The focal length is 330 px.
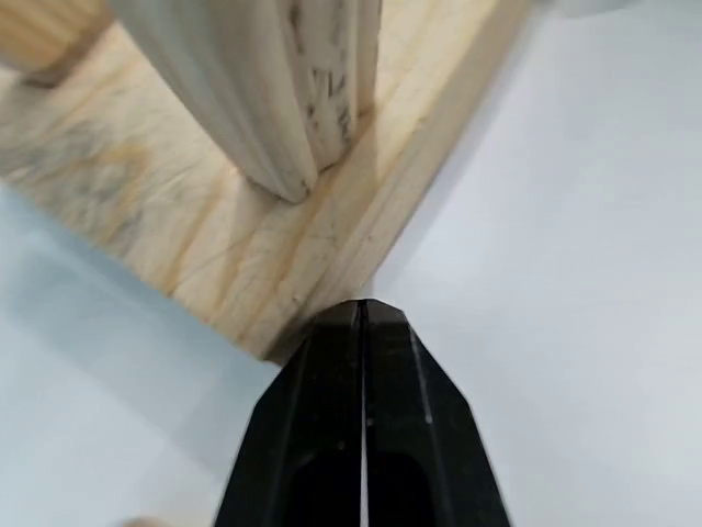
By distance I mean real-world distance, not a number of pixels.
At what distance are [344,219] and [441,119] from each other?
5.0cm

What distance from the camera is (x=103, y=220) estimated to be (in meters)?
0.091

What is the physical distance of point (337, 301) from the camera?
0.309ft

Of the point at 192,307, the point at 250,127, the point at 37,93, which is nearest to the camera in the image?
the point at 250,127

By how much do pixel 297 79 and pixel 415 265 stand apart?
0.063 m

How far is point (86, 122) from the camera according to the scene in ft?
0.335

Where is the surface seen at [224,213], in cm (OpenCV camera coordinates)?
(-3.5, -2.0, 8.8)

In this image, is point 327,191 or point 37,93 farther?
point 37,93

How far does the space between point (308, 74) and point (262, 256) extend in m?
0.041

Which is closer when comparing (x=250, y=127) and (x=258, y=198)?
(x=250, y=127)

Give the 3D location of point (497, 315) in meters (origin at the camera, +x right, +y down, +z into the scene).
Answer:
(0.041, 0.008, 0.099)

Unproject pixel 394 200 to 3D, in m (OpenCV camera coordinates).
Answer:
(0.011, -0.026, 0.099)

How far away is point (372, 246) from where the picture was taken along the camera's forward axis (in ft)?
0.325

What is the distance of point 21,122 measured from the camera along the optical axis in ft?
0.348

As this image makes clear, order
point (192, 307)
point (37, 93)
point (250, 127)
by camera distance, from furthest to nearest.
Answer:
point (37, 93)
point (192, 307)
point (250, 127)

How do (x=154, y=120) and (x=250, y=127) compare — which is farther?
(x=154, y=120)

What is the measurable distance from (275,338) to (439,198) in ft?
0.232

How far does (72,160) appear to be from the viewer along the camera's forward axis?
3.87 inches

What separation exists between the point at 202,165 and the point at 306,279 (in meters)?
0.046

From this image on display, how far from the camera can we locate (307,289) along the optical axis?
0.262 ft

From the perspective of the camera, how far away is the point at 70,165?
9.8 cm

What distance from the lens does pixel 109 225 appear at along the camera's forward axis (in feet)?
0.298

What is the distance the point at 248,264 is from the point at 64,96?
9.0 centimetres
